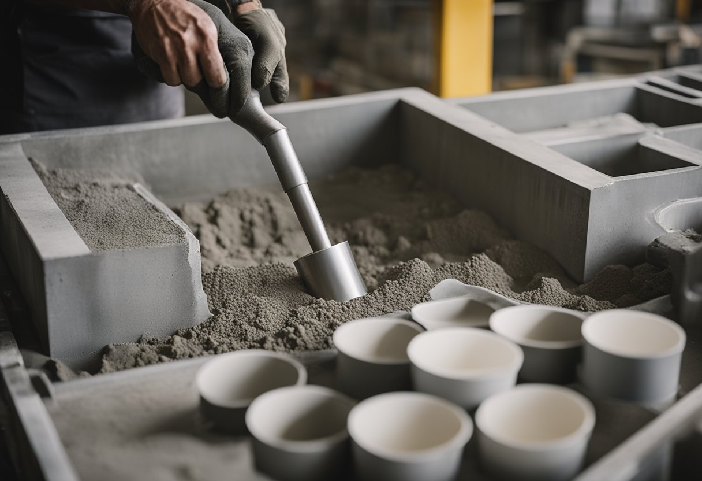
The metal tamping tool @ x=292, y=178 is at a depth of 1.21 m.
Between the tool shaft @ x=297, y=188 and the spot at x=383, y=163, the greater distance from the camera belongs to the spot at x=383, y=163.
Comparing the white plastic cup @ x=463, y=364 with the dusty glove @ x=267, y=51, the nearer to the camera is the white plastic cup.
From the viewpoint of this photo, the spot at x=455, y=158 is 1.41 m away.
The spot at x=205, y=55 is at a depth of 1.16 m.
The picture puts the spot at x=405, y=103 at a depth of 1.54 m.
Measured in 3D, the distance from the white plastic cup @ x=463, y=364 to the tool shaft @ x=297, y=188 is 0.32 m.
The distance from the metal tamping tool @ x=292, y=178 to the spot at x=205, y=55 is 0.15 m.
